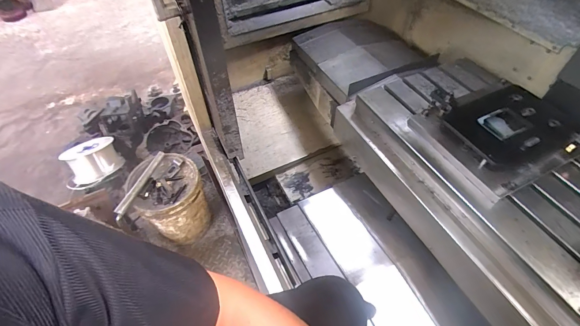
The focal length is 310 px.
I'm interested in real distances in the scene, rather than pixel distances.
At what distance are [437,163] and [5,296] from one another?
1084 millimetres

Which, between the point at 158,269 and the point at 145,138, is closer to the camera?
the point at 158,269

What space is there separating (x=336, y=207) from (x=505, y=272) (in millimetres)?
599

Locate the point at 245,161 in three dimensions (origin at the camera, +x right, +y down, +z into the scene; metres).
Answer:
(-0.240, -0.006, 1.670)

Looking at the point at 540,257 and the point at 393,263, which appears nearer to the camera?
the point at 540,257

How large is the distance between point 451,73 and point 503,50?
1.722ft

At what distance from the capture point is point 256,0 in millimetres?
1600

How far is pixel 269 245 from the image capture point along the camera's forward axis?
39.38 inches

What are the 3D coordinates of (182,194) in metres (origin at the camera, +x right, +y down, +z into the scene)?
(-0.435, 0.128, 1.253)

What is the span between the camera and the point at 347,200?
1.305 metres

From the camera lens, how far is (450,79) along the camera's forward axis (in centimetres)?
125.7

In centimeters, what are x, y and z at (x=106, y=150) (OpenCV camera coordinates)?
(-113.6, -8.1, 190.9)

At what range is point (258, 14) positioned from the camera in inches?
64.87

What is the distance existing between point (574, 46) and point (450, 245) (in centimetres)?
96.4

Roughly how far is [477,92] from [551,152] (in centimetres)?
31.4

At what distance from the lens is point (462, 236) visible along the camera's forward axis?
0.933 metres

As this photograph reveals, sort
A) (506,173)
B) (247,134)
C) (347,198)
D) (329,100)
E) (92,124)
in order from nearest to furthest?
1. (506,173)
2. (347,198)
3. (329,100)
4. (247,134)
5. (92,124)

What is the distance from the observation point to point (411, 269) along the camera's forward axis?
1.092 meters

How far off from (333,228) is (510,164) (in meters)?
0.626

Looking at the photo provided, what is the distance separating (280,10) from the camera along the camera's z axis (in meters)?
1.660

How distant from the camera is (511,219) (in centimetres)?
86.9

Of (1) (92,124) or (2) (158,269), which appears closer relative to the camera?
(2) (158,269)

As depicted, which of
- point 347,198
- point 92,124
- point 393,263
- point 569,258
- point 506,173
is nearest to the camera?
point 569,258
